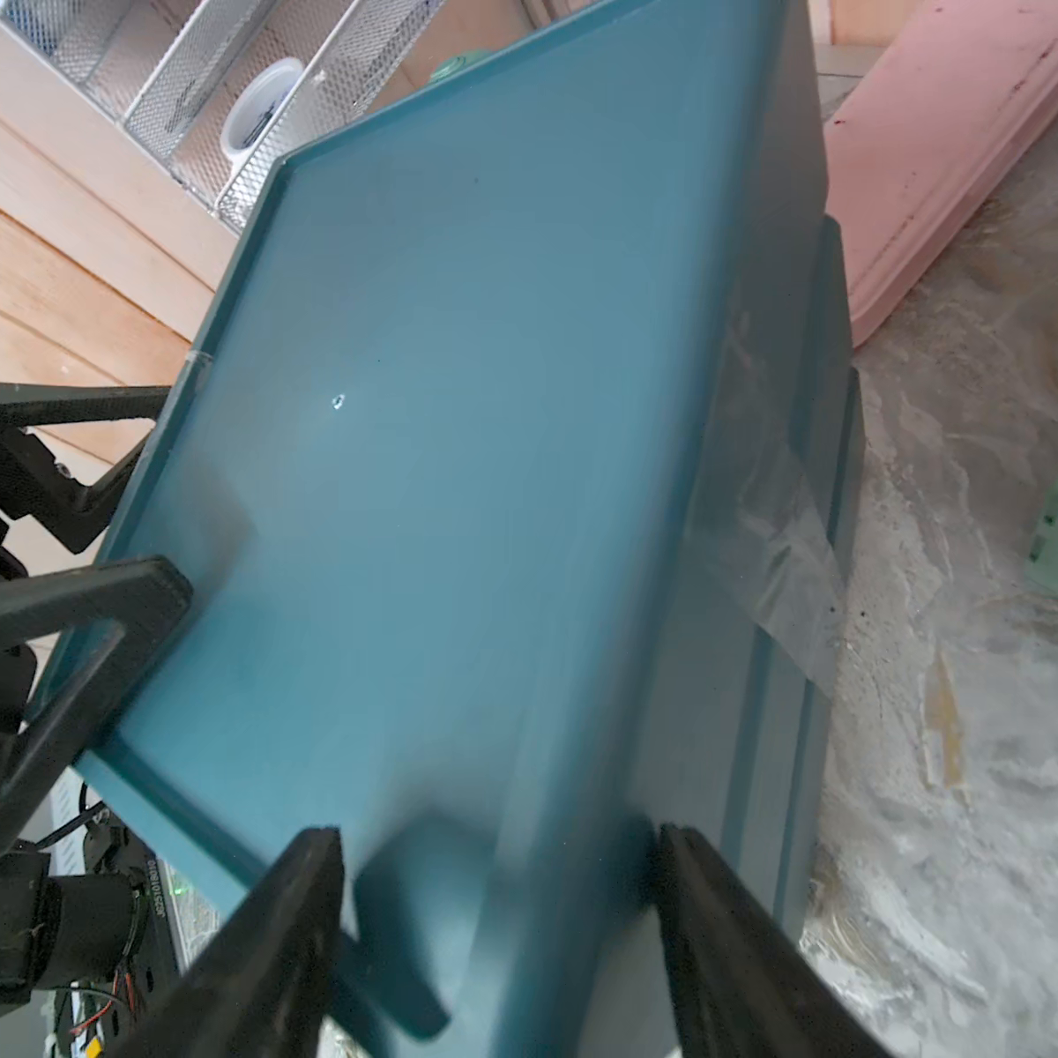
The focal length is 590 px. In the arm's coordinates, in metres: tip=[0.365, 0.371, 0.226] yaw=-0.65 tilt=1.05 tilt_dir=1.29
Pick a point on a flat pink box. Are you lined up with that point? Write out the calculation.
Flat pink box: pixel (954, 137)
Where the gripper would land, going straight down: (507, 859)
Offset right in the image ~ 0.149 m
Offset up in the image ~ 0.297 m
Image right, in the arm's axes = (cos(yaw), sin(yaw)) = (cos(-0.65), sin(-0.65)) = (0.796, -0.605)
Image up, in the arm's axes = (-sin(yaw), cos(yaw)) = (0.605, 0.796)
Move = offset right * image right + offset up * image up = 0.149 * (0.796, -0.605) + 0.297 * (0.605, 0.796) = (0.298, 0.146) m
New position = tip + move = (0.365, 0.371) + (0.298, 0.146) = (0.663, 0.517) m
Distance to move = sqrt(0.298**2 + 0.146**2) = 0.332 m
Lined up (within 0.02 m)? 0.332 >= 0.02, so no
